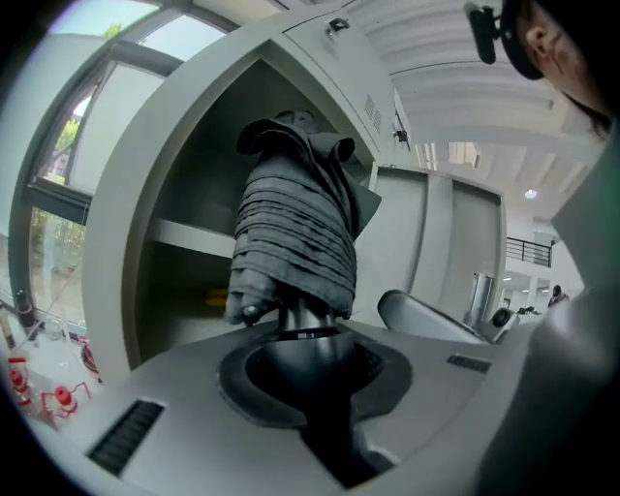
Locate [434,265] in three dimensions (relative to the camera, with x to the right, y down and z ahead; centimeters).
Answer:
(18.0, 2.7, 17.4)

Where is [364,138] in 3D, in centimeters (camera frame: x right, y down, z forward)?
(8.9, -18.0, 19.9)

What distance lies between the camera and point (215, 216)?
0.376 meters

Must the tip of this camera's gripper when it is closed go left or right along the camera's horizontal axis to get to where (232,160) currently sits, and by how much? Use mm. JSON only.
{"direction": "left", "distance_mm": 240}

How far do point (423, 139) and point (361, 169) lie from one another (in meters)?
1.651

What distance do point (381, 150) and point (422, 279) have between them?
255 mm

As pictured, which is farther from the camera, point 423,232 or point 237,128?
point 237,128

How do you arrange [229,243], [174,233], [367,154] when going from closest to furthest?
[174,233] < [229,243] < [367,154]

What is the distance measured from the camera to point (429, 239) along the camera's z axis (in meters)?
0.183

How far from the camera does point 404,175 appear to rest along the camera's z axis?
0.724ft

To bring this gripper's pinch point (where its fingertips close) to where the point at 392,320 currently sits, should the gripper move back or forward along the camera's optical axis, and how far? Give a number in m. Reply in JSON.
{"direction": "back", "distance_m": 0.025}

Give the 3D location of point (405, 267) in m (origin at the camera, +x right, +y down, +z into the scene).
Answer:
(0.145, 0.031, 0.199)

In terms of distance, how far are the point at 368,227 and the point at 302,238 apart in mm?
195

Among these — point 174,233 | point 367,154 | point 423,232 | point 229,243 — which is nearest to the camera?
point 174,233

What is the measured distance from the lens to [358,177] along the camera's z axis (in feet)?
0.898

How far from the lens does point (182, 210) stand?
31.4 centimetres

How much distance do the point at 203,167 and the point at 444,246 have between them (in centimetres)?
56.1

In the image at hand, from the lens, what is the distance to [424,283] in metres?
0.177

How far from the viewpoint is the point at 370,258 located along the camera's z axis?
0.227 metres

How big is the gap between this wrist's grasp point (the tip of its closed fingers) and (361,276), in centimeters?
14.0

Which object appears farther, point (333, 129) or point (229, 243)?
point (333, 129)

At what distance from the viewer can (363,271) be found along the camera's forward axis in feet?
0.747

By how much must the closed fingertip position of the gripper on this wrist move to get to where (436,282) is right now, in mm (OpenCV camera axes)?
(173, -3, 59)

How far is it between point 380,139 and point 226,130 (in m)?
0.336

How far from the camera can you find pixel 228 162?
1.197 feet

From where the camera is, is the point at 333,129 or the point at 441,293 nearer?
the point at 441,293

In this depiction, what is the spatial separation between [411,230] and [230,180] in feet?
1.542
